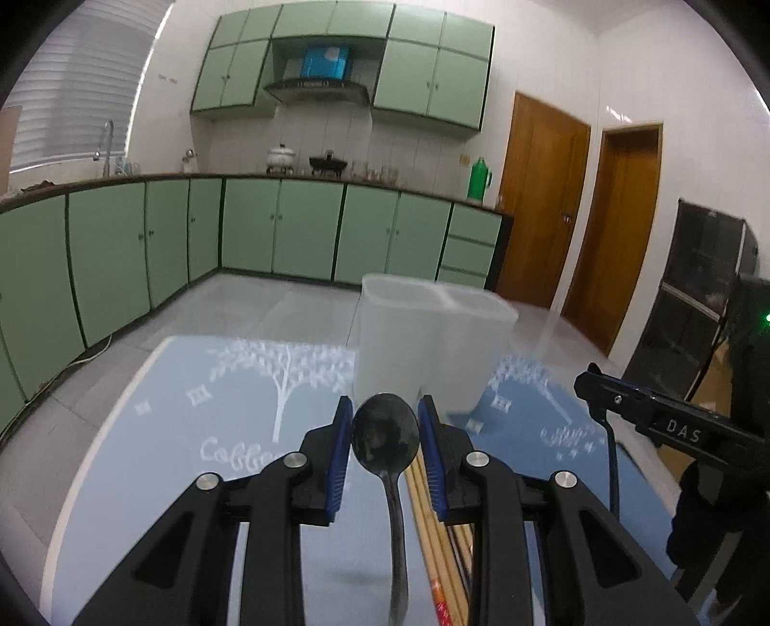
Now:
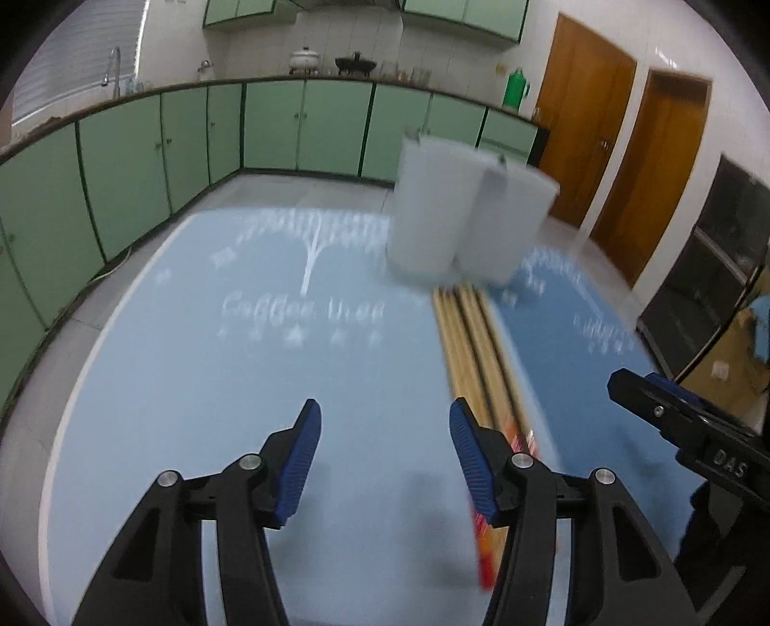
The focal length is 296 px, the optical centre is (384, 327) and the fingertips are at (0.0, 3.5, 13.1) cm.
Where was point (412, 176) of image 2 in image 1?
[369, 325]
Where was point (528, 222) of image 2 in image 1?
[490, 350]
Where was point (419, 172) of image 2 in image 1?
[379, 322]
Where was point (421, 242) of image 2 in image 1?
[384, 384]
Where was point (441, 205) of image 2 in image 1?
[399, 350]
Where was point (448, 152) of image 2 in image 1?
[406, 304]
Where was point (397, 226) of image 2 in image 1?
[359, 369]
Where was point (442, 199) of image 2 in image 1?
[400, 344]
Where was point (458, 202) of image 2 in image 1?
[416, 346]
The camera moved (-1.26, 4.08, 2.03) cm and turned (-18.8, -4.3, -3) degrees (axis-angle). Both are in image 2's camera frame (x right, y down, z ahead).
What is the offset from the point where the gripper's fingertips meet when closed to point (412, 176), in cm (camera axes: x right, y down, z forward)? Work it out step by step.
Same point in image 1: (369, 325)
Lens distortion: too large to triangulate
Depth by eye ≈ 21.6 cm
Right of the camera ≈ 2.2 cm
Down from the camera ≈ -12.2 cm
Offset = (right, down, depth) − fingertips = (2.2, -12.2, 21.6) − (0.0, 3.5, 13.1) = (2.2, -15.7, 8.5) cm
Between the fingers? no
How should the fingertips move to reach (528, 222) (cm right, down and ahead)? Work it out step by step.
Same point in image 1: (490, 350)
Lens distortion: too large to triangulate
Depth by eye ≈ 23.9 cm
Right of the camera ≈ 13.3 cm
Down from the camera ≈ -9.8 cm
Offset = (right, down, depth) − fingertips = (13.3, -9.8, 23.9) − (0.0, 3.5, 13.1) = (13.3, -13.3, 10.8) cm
Between the fingers? no
